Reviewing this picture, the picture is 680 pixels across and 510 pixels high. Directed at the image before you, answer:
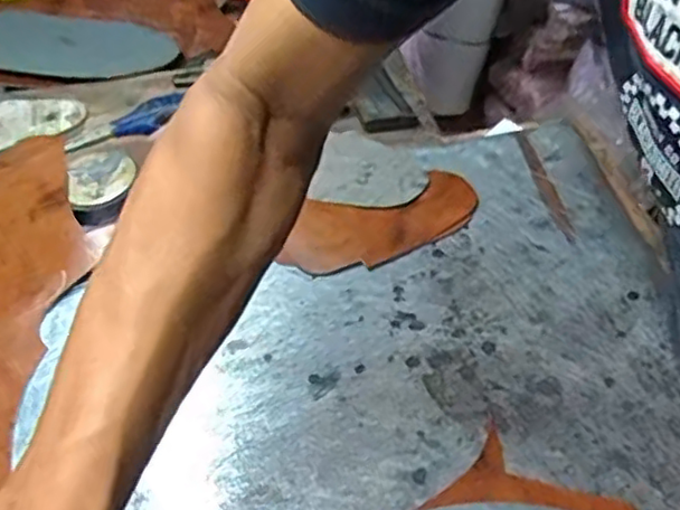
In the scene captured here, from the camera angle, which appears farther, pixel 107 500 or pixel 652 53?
pixel 107 500

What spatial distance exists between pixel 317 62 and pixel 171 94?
1.756ft

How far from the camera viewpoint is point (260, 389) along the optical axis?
47.3 centimetres

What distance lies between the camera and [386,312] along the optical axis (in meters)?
0.52

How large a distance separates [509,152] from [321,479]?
34.8 centimetres

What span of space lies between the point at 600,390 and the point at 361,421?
149 mm

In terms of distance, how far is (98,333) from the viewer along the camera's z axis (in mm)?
310

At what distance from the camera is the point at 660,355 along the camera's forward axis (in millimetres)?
473

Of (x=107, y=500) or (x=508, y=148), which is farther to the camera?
(x=508, y=148)

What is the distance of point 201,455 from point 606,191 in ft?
1.23

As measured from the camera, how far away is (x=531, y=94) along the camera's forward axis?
213.8cm

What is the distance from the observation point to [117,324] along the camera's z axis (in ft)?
1.01

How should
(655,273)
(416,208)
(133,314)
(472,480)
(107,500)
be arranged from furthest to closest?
(416,208), (655,273), (472,480), (133,314), (107,500)

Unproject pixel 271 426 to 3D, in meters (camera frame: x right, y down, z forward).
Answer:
(-0.044, 0.110, 0.450)

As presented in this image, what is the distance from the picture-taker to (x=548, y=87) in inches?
81.94

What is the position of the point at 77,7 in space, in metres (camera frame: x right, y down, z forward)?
(-0.367, -0.344, 0.998)

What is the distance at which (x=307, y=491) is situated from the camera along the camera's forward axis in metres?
0.41

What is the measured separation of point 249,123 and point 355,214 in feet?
0.87

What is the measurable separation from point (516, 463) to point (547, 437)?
0.03 m

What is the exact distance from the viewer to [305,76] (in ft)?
1.04

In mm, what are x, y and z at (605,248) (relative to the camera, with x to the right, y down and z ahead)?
(193, -3, 544)

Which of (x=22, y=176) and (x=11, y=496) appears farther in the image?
(x=22, y=176)

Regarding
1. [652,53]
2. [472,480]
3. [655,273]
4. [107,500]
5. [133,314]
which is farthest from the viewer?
[655,273]
